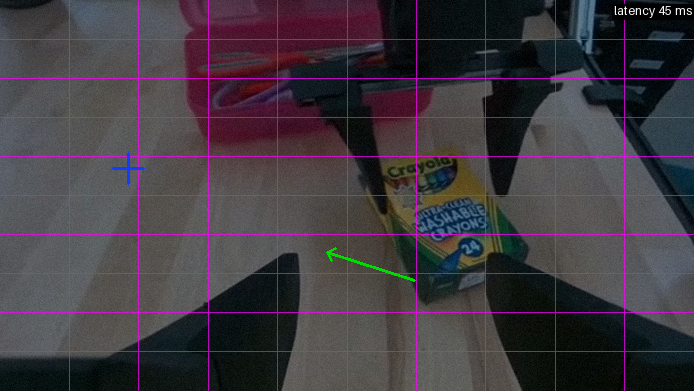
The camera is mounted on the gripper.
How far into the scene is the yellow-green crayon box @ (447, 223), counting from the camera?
Depth: 26.7cm.
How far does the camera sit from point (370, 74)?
It's about 25.1cm away.
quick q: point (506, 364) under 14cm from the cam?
no
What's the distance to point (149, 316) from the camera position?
That's 24.6cm.
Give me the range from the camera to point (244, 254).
Estimated at 27.7cm.
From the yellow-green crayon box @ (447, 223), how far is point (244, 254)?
Somewhere around 13.6cm.
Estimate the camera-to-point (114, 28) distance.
Approximately 46.9cm.
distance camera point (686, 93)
It's 191.8cm away.
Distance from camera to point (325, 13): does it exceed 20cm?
yes
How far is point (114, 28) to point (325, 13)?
They're about 24.2cm apart.
